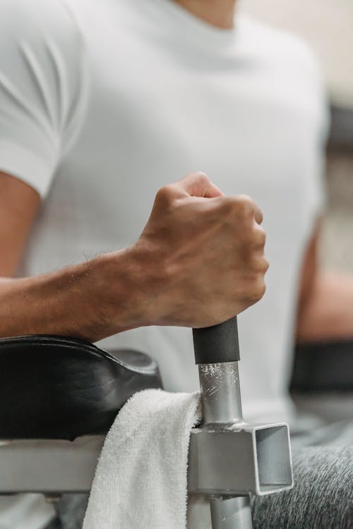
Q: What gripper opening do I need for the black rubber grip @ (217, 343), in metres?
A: 0.034 m
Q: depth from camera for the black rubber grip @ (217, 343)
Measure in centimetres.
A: 75.6 cm
